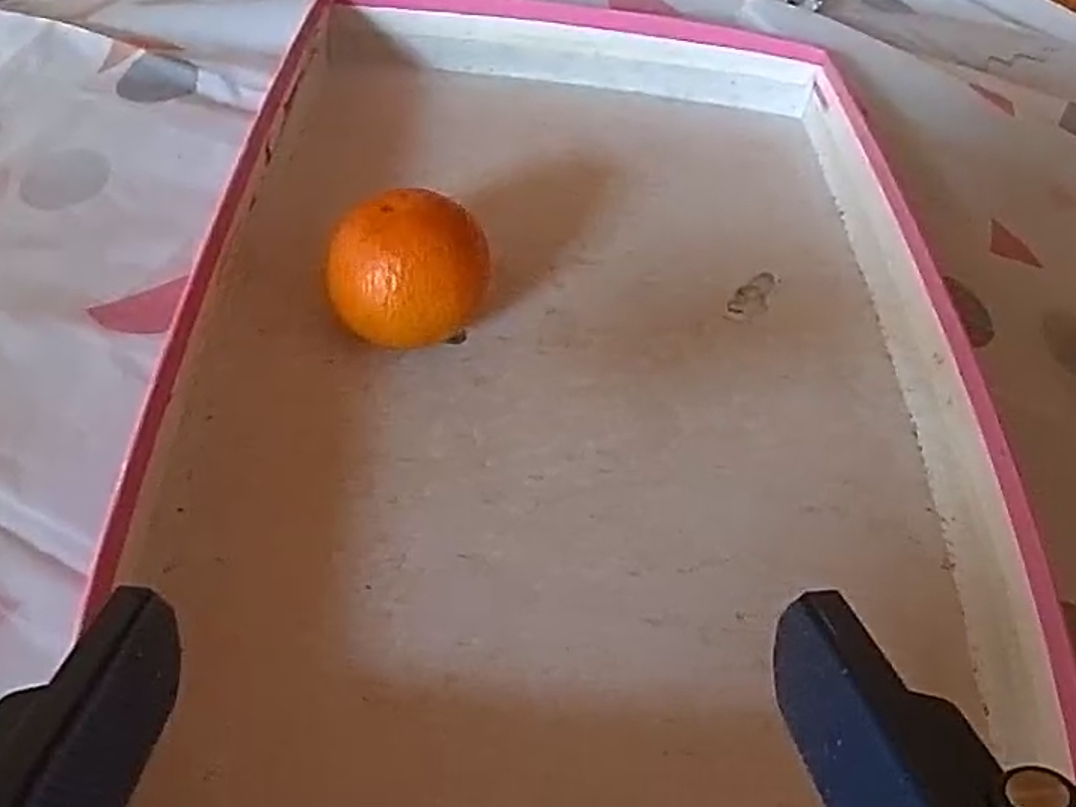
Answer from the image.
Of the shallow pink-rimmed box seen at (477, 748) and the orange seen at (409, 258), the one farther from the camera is the orange.
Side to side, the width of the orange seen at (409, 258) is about 3.8 cm.
